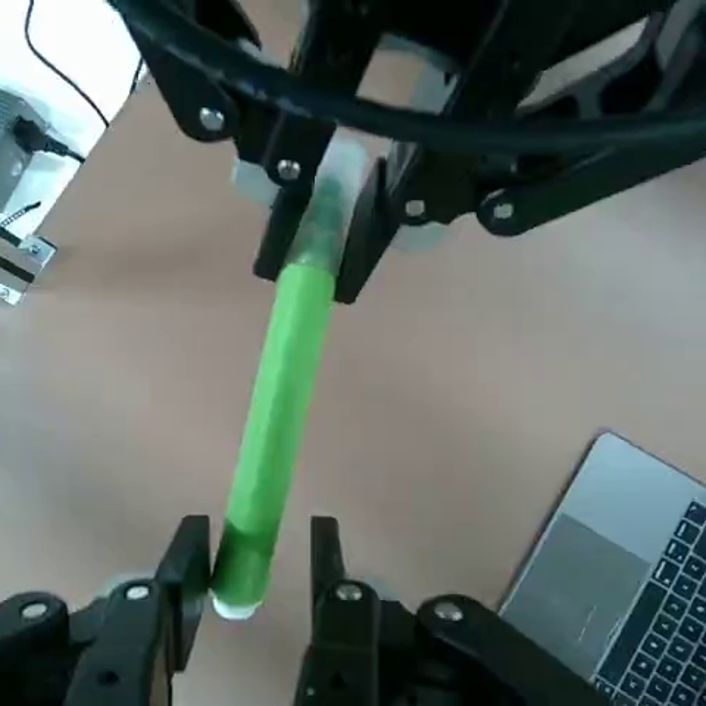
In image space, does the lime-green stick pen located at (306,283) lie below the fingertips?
no

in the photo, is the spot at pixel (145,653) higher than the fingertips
no

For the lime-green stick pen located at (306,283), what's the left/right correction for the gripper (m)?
0.012 m right

